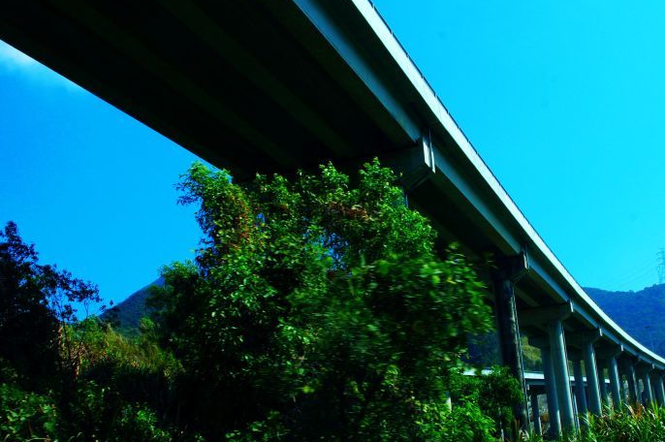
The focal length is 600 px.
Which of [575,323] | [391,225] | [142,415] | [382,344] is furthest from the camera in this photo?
[575,323]

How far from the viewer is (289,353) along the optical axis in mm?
5962

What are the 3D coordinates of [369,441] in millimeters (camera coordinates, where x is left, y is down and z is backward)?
(-311, 1832, -4919)

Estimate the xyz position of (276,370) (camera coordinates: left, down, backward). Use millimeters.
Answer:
(511, 1397, -5636)

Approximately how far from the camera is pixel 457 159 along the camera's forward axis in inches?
796

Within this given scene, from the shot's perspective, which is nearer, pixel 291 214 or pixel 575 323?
pixel 291 214

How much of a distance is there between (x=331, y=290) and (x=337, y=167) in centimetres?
1380

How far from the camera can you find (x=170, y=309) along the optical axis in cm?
1232

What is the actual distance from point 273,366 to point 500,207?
2029 cm

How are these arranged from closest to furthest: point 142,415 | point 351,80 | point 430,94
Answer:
point 142,415
point 351,80
point 430,94

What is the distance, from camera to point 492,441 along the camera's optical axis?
250 inches

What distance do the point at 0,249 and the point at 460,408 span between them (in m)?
9.04

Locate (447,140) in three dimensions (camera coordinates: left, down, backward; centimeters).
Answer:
(-363, -254, -1887)

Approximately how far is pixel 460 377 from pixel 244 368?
2867 millimetres

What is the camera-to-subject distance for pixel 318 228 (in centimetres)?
861

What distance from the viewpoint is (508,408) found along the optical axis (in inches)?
712

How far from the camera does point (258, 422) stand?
682 centimetres

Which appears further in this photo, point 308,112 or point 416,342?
point 308,112

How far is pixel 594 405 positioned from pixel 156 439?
170 feet

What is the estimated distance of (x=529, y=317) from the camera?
4168cm

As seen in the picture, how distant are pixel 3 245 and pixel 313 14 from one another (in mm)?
7345

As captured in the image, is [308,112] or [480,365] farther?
[308,112]

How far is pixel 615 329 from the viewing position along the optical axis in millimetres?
53069
